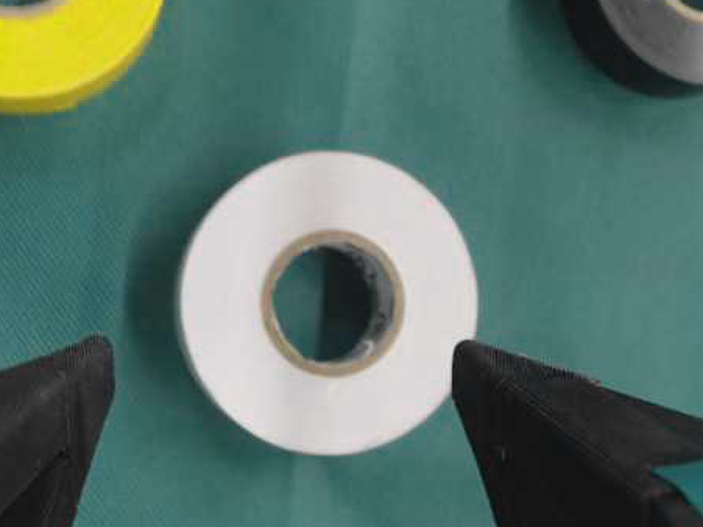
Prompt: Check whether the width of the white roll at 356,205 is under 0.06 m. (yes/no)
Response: No

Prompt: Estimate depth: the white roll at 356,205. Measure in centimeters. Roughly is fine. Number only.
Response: 25

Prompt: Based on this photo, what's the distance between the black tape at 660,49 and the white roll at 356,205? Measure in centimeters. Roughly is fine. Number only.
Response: 9

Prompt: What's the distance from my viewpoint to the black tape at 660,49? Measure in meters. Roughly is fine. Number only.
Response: 0.26

